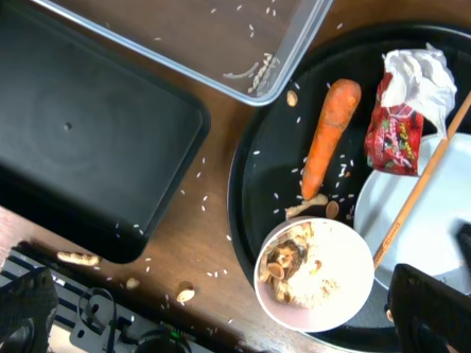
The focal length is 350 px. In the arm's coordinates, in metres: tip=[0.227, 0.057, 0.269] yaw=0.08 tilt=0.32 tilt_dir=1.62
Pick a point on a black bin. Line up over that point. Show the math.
Black bin: pixel (45, 140)
Spot straight below the gripper: (222, 159)
Offset right in the image ≈ -0.191 m
Offset up in the image ≈ 0.019 m
Image right, in the arm's axes = (cos(yaw), sin(yaw)) = (cos(0.08), sin(0.08)) = (0.997, 0.080)
Image up, in the arm's axes = (-sin(yaw), cos(yaw)) = (-0.080, 0.997)
Move = offset right × image right + offset up × image up = -0.191 × (0.997, 0.080) + 0.019 × (-0.080, 0.997) = (-0.192, 0.004) m
New position = tip + move = (0.227, 0.057) + (-0.192, 0.004) = (0.035, 0.061) m
Distance to move = √((-0.192)² + 0.004²) = 0.192 m
Lined up already (within 0.02 m)? 0.192 ≥ 0.02, so no
